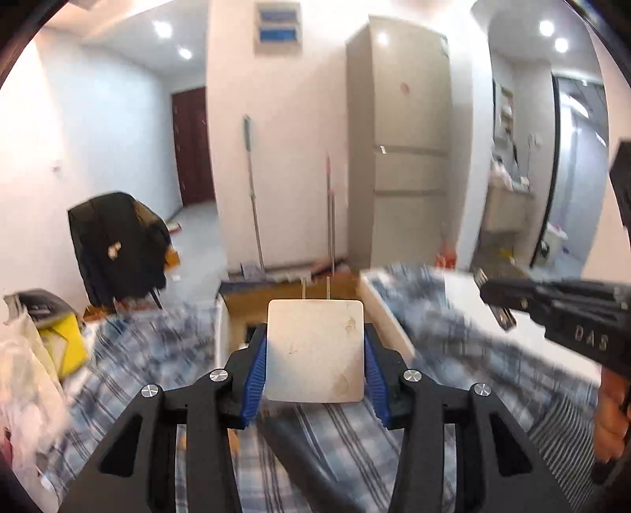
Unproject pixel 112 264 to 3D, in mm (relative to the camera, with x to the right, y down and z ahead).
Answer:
(-1156, -10, 1022)

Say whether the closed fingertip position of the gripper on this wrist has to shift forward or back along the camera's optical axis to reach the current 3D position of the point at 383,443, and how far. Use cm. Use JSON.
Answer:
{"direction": "forward", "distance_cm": 7.8}

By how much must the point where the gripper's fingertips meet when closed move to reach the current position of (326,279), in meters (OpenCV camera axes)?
(0.019, -0.013, 0.277)

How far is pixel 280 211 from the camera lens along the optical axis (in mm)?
1676

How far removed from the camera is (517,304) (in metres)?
0.111

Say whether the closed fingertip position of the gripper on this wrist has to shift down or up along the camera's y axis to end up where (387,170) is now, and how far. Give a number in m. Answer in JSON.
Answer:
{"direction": "up", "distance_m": 0.553}

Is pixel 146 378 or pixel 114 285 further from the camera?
pixel 114 285

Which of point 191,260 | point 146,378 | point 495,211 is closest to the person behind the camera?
point 146,378

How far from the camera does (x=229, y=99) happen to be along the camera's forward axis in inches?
48.73

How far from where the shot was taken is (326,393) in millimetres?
103

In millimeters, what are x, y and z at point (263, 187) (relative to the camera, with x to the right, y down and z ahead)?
(-355, -542, 1571)

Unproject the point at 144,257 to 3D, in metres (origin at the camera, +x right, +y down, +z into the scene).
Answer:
(-0.984, -0.051, 1.148)

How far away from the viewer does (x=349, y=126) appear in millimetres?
1427

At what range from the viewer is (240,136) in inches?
54.37

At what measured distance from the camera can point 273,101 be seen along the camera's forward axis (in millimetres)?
1308

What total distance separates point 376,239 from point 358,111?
31.63 inches

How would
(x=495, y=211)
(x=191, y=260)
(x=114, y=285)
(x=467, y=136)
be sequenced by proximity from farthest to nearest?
1. (x=191, y=260)
2. (x=495, y=211)
3. (x=467, y=136)
4. (x=114, y=285)

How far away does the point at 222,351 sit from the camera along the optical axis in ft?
0.952

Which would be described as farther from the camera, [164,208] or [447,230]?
[164,208]

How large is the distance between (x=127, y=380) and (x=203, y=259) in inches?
82.73

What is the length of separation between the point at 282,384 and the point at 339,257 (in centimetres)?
183.8

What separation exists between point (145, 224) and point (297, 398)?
1454 millimetres

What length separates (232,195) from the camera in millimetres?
1553

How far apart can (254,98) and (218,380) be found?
169.1 cm

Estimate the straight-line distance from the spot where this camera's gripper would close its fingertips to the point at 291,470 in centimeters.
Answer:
17.6

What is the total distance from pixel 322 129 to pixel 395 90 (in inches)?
24.18

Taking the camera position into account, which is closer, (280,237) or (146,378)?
(146,378)
